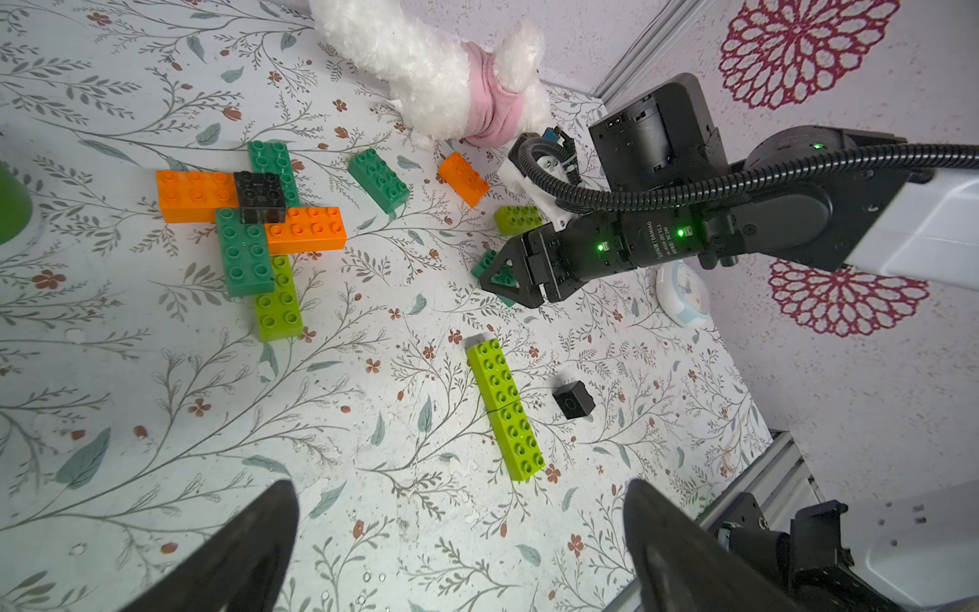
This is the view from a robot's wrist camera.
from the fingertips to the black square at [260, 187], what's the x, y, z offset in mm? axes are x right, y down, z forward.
-162, -136, 176
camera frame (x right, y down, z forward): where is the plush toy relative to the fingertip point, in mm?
-2, -275, 295
